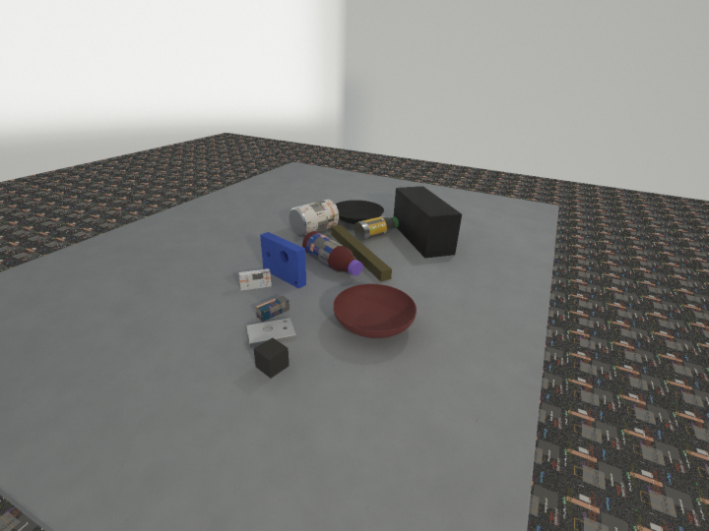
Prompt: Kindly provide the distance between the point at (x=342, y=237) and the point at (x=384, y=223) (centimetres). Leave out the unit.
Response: 11.8

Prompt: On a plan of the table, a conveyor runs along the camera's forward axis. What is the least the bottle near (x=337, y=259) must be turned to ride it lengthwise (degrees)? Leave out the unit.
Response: 42

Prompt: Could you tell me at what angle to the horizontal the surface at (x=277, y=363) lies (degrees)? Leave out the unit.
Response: 90

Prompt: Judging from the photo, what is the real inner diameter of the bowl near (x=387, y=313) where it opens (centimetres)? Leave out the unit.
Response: 13.8

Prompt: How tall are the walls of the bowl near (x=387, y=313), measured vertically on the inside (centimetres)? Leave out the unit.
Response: 3.6

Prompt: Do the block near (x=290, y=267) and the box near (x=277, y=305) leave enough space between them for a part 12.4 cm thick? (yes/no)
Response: No.

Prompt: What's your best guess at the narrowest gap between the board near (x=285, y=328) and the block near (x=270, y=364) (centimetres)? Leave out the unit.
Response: 2.7

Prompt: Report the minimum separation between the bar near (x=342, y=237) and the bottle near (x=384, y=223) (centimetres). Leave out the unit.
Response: 2.3

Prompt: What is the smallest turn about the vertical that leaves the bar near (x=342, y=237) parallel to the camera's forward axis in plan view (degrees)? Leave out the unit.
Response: 28

